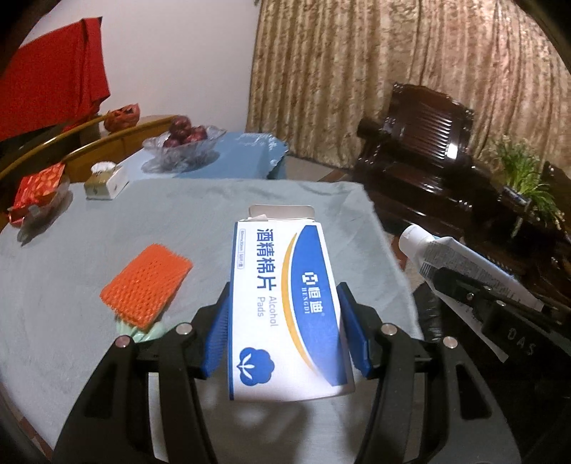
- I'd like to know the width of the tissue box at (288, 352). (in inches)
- ~2.1 in
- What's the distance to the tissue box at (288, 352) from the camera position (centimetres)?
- ~8.8 cm
